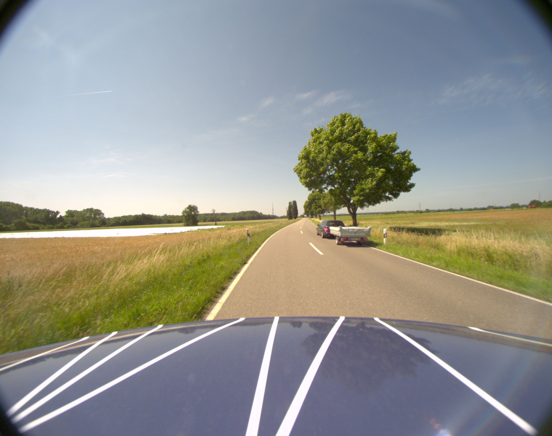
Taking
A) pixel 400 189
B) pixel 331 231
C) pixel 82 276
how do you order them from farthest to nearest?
pixel 400 189 > pixel 331 231 > pixel 82 276

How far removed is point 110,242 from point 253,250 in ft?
77.0

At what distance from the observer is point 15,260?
13077 millimetres

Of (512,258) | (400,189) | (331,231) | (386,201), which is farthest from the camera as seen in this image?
(400,189)

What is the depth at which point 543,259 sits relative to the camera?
17.3ft

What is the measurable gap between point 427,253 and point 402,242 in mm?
2665

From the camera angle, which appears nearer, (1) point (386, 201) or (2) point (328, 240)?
(2) point (328, 240)

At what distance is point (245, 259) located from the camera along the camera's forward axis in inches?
289

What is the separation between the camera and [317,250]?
33.2 ft

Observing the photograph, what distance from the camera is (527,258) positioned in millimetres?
5424

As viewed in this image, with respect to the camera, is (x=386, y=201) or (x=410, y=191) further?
(x=410, y=191)

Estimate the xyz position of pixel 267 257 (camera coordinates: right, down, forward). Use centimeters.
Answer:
(-41, 162, 835)

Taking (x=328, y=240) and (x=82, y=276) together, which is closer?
(x=82, y=276)

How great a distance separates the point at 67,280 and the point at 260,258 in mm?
6507

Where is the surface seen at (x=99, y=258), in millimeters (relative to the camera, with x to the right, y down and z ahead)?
(-10944, 2343, 11918)

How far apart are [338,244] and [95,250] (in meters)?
20.7

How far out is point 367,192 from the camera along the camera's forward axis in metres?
16.4

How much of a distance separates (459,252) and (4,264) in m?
24.2

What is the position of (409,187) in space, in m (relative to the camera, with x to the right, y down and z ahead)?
(12.99, -3.21, 19.02)

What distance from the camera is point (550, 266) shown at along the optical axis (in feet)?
17.0

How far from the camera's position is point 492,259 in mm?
6137

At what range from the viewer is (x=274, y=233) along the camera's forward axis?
835 inches

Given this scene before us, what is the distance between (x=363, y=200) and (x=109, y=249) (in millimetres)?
23178
